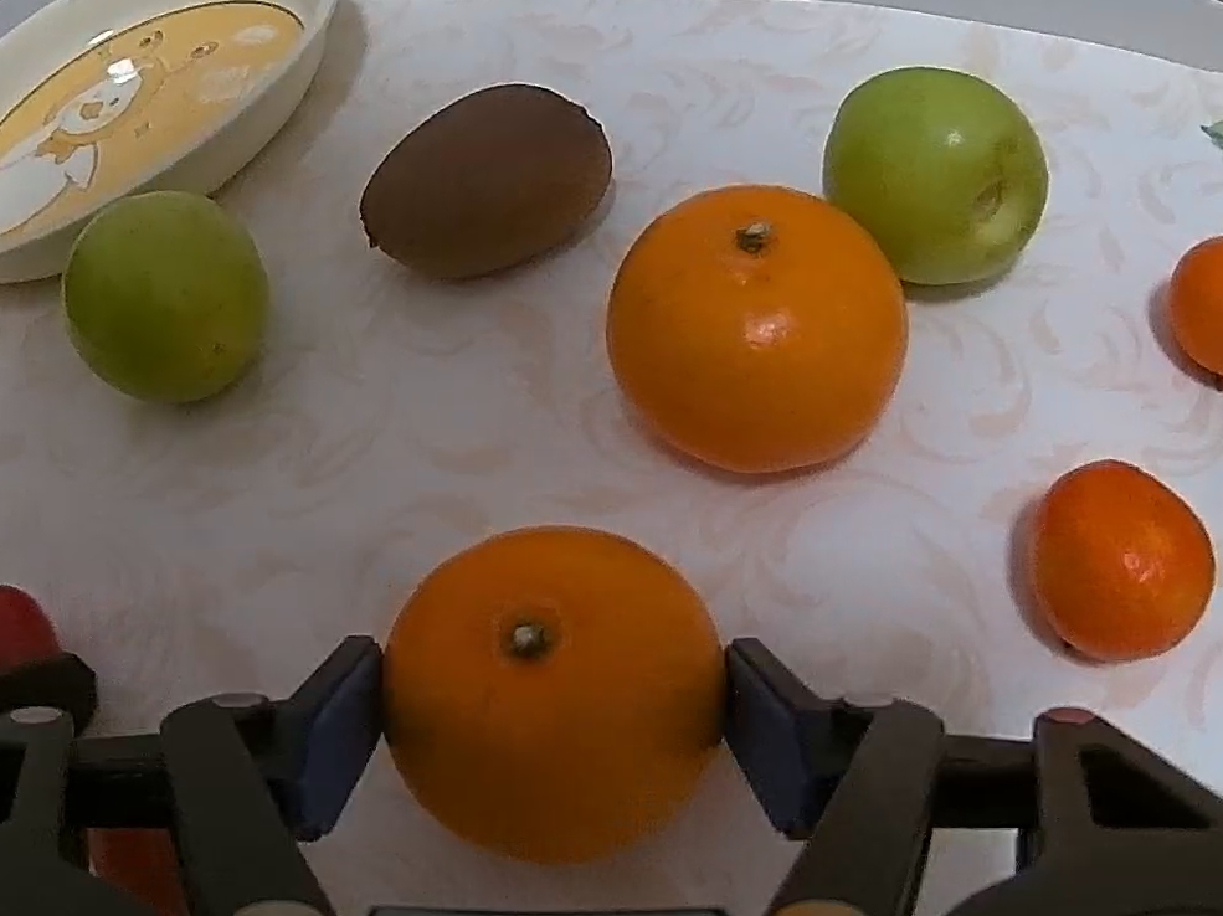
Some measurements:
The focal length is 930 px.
Compared with 3 centimeters, is the kiwi wider? Write 1 for yes and 0 for no.
1
Moving the kiwi toward the oranges: is that a move to the left or to the right in this view?
right
To head to the kiwi, should the oranges move down or up in the image?
up
